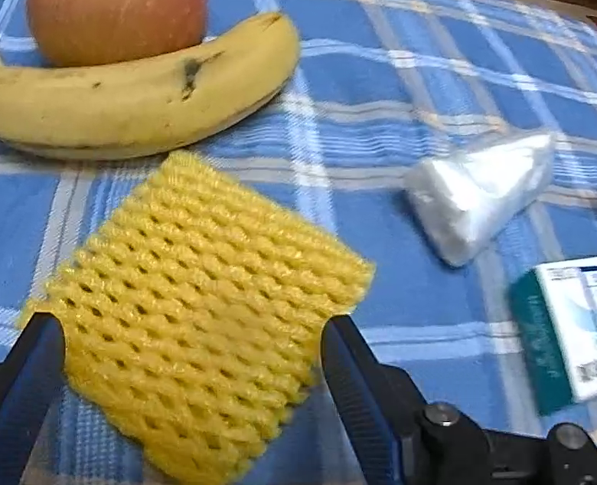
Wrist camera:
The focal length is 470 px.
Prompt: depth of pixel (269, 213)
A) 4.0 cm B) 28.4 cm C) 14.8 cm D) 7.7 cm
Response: C) 14.8 cm

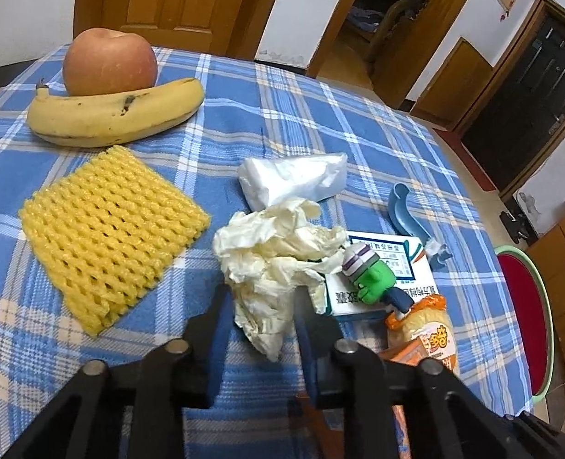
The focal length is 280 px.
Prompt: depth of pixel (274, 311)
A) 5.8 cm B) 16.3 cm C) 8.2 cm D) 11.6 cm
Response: D) 11.6 cm

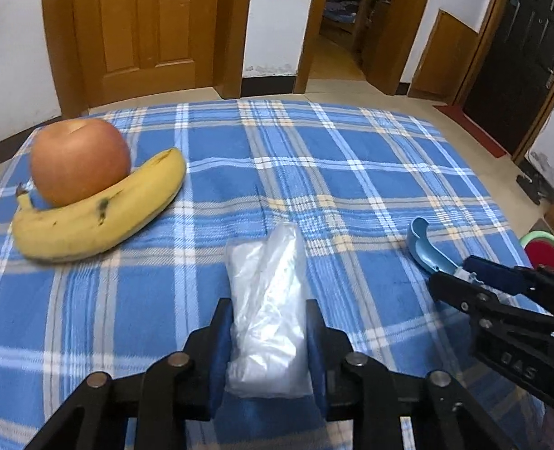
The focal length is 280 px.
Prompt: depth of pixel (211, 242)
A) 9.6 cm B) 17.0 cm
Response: B) 17.0 cm

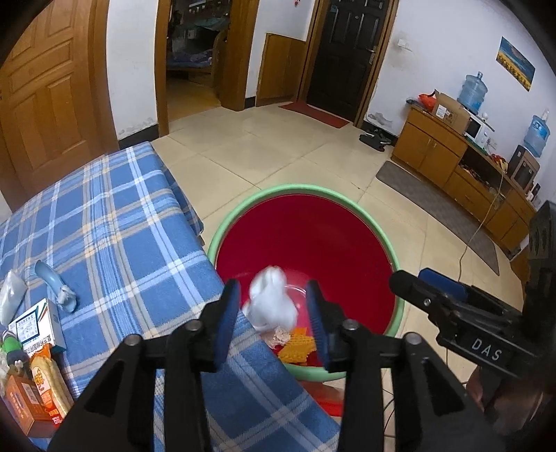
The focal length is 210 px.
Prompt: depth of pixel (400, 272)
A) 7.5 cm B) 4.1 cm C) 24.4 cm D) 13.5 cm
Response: D) 13.5 cm

